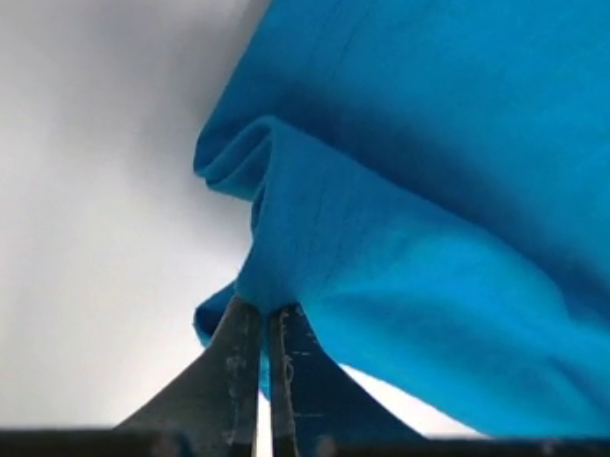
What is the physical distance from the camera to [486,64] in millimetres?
161

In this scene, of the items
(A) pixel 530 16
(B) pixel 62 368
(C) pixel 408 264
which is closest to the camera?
(A) pixel 530 16

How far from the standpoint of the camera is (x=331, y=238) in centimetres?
15.8

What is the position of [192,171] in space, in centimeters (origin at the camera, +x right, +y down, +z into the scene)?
(-2.8, -1.4, 17.1)

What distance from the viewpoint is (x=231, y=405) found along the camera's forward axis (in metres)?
0.085

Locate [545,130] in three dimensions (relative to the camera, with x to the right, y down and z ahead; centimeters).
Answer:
(6.2, -2.5, 17.9)

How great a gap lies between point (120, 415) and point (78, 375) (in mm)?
32

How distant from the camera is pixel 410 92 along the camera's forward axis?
0.163 m

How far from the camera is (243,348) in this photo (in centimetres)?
10.8

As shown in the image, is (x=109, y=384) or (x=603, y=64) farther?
(x=109, y=384)

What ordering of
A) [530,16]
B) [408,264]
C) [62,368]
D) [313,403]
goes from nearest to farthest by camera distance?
[313,403] < [530,16] < [408,264] < [62,368]

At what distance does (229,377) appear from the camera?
0.312 feet

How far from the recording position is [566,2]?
15.3 centimetres

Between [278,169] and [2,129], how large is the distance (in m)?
0.064

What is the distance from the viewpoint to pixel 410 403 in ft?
0.863

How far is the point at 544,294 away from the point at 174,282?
0.364 feet

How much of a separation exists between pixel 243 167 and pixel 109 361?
0.102m

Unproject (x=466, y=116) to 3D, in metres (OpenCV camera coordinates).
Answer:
(0.040, -0.027, 0.171)

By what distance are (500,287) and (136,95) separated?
4.58 inches

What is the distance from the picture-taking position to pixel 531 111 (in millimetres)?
173

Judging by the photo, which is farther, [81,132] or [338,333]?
[338,333]

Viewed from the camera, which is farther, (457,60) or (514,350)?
(514,350)

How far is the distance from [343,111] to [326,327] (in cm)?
6.9
